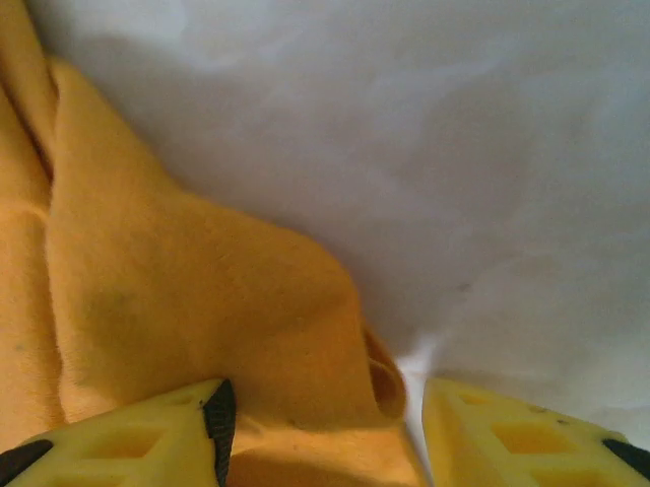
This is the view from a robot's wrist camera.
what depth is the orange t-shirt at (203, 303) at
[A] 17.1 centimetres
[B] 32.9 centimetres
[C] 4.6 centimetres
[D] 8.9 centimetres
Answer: D
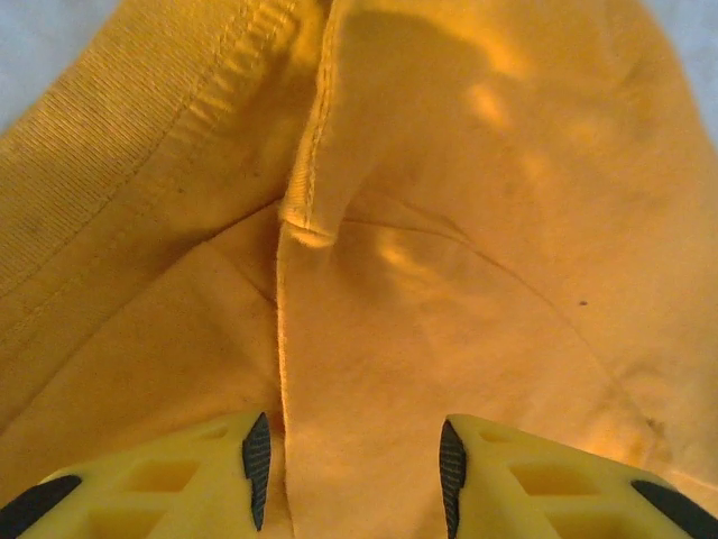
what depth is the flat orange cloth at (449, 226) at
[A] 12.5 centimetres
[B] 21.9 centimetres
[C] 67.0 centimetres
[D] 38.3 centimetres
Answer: A
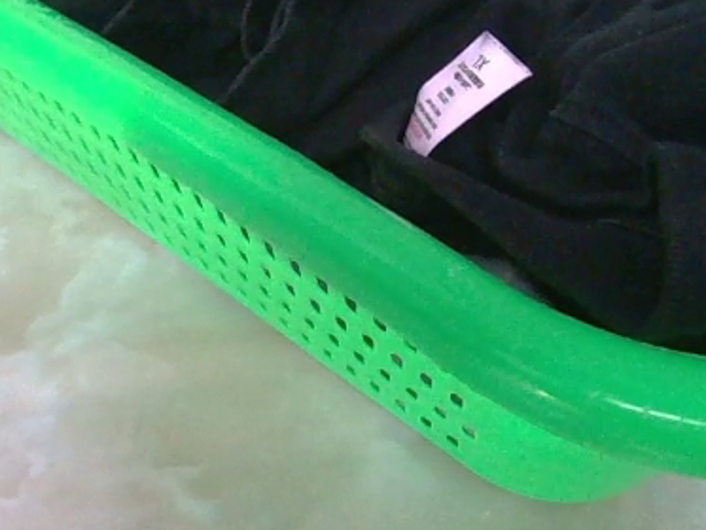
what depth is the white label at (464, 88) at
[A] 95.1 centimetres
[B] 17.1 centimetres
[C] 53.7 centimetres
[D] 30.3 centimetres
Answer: B
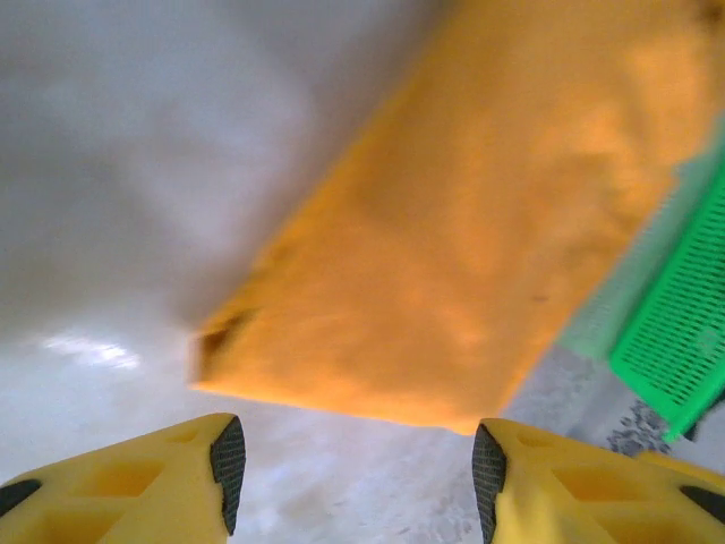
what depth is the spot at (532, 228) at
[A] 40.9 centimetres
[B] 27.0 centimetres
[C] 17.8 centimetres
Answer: C
